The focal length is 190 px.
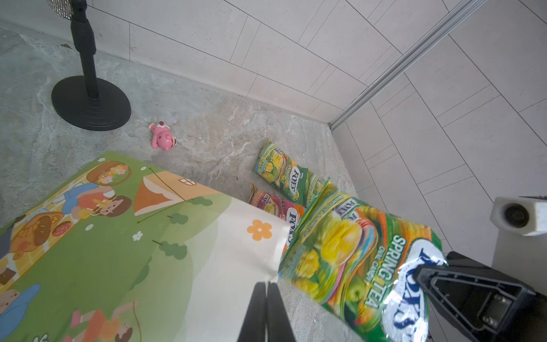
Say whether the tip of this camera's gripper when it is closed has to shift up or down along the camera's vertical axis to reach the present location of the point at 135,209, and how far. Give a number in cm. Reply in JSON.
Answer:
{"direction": "up", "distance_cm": 2.3}

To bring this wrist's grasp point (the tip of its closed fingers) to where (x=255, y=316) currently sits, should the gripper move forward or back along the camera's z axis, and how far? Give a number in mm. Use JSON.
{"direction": "back", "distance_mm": 24}

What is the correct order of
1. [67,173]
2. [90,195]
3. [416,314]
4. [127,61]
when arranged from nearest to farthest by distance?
[416,314], [90,195], [67,173], [127,61]

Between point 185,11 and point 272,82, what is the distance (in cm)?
29.4

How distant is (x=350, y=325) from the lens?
0.20 metres

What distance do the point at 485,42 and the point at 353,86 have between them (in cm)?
33.9

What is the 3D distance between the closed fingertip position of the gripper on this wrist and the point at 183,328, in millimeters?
94

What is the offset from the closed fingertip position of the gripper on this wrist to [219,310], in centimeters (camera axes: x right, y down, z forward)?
(-3.5, 4.7, 6.1)

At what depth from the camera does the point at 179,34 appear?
0.45 meters

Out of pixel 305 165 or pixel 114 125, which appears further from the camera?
pixel 305 165

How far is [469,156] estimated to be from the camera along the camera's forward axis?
553 mm

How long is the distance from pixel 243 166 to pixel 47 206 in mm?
354

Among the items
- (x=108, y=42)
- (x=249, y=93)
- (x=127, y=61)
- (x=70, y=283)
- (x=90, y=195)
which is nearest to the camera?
(x=70, y=283)

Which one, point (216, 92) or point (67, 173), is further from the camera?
point (216, 92)

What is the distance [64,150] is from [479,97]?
38.84 inches

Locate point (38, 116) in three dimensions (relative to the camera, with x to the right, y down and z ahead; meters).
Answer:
(-0.379, -0.104, 0.319)

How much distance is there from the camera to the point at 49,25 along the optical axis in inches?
15.19

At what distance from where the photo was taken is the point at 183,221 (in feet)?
0.65

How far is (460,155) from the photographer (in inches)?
22.39

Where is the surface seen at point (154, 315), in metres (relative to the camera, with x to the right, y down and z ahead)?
(-0.083, 0.094, 0.145)

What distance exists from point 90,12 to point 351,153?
0.89 metres

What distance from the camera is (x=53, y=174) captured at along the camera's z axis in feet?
0.98

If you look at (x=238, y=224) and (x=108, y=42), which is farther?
(x=108, y=42)

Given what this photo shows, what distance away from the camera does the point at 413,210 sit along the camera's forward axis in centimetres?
66.0

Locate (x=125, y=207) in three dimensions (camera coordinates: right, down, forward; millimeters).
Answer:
(-154, 26, 212)

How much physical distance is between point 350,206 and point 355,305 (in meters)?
0.10

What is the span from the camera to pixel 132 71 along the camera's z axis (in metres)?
0.45
